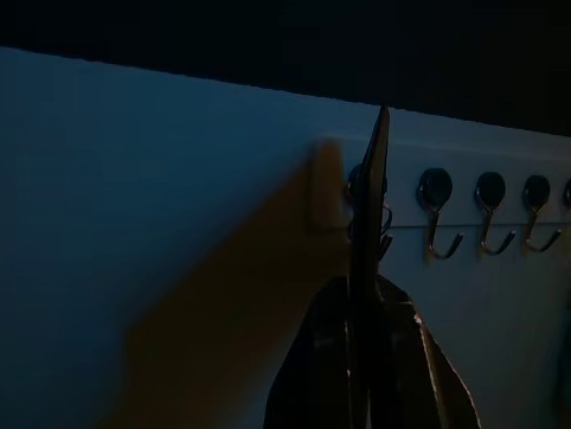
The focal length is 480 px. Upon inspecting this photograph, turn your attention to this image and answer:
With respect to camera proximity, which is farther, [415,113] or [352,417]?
[415,113]

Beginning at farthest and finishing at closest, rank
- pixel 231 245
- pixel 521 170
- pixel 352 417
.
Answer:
1. pixel 521 170
2. pixel 231 245
3. pixel 352 417

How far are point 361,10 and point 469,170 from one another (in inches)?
3.75

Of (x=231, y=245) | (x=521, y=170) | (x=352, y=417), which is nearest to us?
(x=352, y=417)

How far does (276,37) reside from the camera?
195 mm

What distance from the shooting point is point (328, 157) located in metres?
0.203

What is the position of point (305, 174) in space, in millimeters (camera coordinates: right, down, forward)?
(8, -16, 198)

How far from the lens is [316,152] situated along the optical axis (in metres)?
0.201

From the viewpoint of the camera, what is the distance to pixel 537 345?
0.954ft

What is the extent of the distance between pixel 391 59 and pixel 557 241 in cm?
16.6

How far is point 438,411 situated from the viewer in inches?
2.63

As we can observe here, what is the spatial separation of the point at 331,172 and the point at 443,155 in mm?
67

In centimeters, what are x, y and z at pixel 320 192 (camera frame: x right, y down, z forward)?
(1.5, -0.9, 20.1)

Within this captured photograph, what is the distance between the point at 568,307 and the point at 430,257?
145mm

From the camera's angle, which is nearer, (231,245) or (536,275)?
(231,245)

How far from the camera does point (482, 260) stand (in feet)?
0.831

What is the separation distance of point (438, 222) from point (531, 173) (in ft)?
0.272

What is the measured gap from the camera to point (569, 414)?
31.5 centimetres

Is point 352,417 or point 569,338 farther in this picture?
point 569,338

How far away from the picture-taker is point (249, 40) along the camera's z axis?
18.9 cm

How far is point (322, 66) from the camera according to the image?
0.205 metres

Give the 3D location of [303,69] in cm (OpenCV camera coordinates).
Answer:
(0.8, -6.0, 20.0)

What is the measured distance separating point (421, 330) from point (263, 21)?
0.150 m
